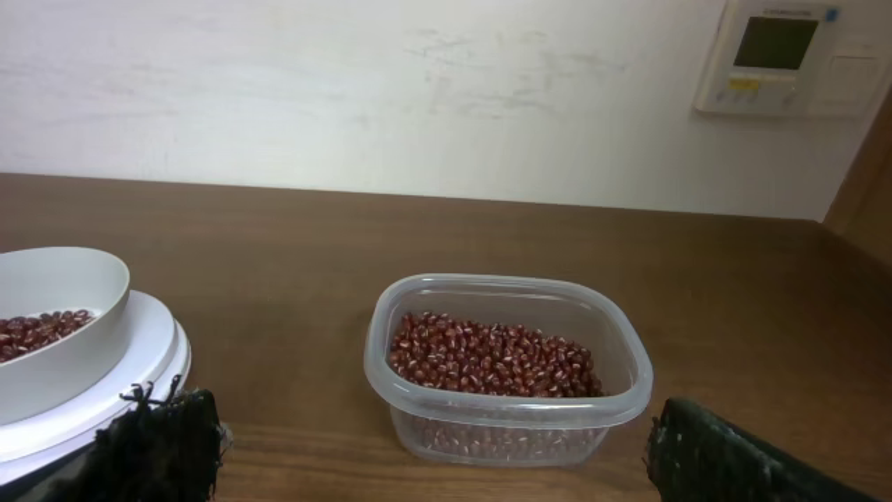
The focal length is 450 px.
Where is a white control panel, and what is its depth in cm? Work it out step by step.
Location: (781, 56)
Opposite edges: (710, 54), (828, 62)
Size in the image = √((828 − 710)² + (62 − 54)²) = 118 px
Actual size ≈ 14.7 cm
Distance = focal length × actual size / size in the image = 450 × 14.7 / 118 = 56.1 cm
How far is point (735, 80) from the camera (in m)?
0.552
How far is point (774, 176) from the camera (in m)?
0.620
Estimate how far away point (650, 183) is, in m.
0.625
